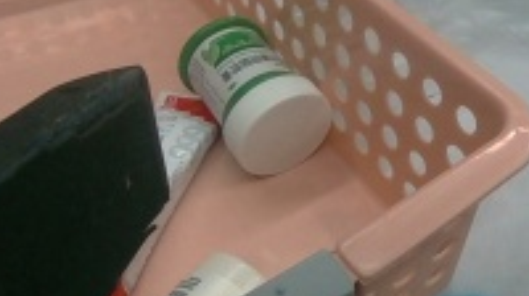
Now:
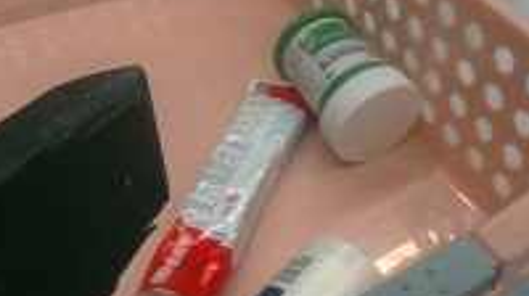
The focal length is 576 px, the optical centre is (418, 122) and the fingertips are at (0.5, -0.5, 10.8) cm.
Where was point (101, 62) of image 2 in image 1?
[32, 73]
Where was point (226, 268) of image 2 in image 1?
[121, 294]
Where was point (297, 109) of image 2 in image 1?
[205, 122]
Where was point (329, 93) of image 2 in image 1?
[231, 105]
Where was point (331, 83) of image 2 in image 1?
[233, 94]
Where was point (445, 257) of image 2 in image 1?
[300, 275]
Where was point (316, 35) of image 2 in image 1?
[219, 46]
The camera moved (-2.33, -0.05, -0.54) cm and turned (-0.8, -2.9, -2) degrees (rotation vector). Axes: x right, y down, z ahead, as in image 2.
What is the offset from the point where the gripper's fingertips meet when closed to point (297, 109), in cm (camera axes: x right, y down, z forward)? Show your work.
Match in image 1: (205, 122)
Lens distortion: small
Without the rotation = (205, 122) rotated by (0.8, 2.9, 2) degrees = (238, 107)
Disparity in x = 238 - 297 = -59 px
Pixels from centre = 238 - 418 = -180 px
Depth = (focal length * move right - pixels from centre * move ahead) / disparity = (576 * (-2.33) - (-180) * (-0.54)) / (-59) = (-1342.08 - 97.2) / (-59) = -1439.28 / (-59) = 24.4 cm
Right of the camera = (x - centre x) * depth / focal length = (297 - 418) * 24.4 / 576 = -5.1 cm
Down from the camera = (y - centre y) * depth / focal length = (109 - 122) * 24.4 / 576 = -0.6 cm
Offset = (right, down, depth) - fingertips = (-5.1, -0.6, 24.4) - (0.5, -0.5, 10.8) = (-5.6, -0.1, 13.6) cm
Between the fingers? no
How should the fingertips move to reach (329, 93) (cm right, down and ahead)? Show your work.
Match in image 1: (231, 105)
Lens distortion: small
Without the rotation = (231, 105) rotated by (0.8, 2.9, 2) degrees = (263, 91)
Disparity in x = 263 - 329 = -66 px
Pixels from centre = 263 - 418 = -155 px
Depth = (focal length * move right - pixels from centre * move ahead) / disparity = (576 * (-2.33) - (-155) * (-0.54)) / (-66) = (-1342.08 - 83.7) / (-66) = -1425.78 / (-66) = 21.6 cm
Right of the camera = (x - centre x) * depth / focal length = (329 - 418) * 21.6 / 576 = -3.3 cm
Down from the camera = (y - centre y) * depth / focal length = (93 - 122) * 21.6 / 576 = -1.1 cm
Offset = (right, down, depth) - fingertips = (-3.3, -1.1, 21.6) - (0.5, -0.5, 10.8) = (-3.8, -0.6, 10.8) cm
Between the fingers? no
